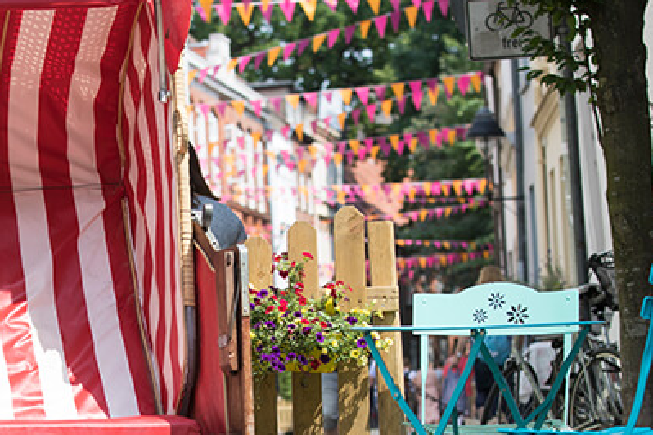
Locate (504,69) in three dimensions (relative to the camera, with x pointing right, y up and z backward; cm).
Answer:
(304, 252, -4723)

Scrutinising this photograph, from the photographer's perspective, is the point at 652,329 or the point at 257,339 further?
the point at 257,339

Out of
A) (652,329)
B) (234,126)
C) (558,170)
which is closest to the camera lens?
(652,329)

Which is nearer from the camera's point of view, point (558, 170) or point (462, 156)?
point (558, 170)

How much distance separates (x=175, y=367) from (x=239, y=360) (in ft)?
7.35

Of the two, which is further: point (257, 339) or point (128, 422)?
point (257, 339)

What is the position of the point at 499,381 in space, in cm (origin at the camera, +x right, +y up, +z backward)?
(62, -59, -988)

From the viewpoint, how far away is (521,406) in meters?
16.9

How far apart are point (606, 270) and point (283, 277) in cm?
402

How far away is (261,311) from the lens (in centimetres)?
1238

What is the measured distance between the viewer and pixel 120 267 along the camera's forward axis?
1336cm

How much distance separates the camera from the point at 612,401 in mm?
15224

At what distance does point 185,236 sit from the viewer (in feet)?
36.3

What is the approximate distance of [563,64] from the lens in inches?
566

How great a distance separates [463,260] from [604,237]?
5048 centimetres

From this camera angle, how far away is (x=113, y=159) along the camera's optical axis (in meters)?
13.5

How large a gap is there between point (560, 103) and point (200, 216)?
1820cm

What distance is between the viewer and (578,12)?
14077mm

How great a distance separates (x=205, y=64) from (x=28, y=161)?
2074 inches

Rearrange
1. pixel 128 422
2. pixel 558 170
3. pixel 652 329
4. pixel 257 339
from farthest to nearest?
pixel 558 170
pixel 257 339
pixel 128 422
pixel 652 329

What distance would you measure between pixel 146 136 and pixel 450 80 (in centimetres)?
3021

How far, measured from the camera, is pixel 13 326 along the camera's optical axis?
1317cm

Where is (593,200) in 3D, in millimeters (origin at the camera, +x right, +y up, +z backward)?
(2104, 135, -21870)
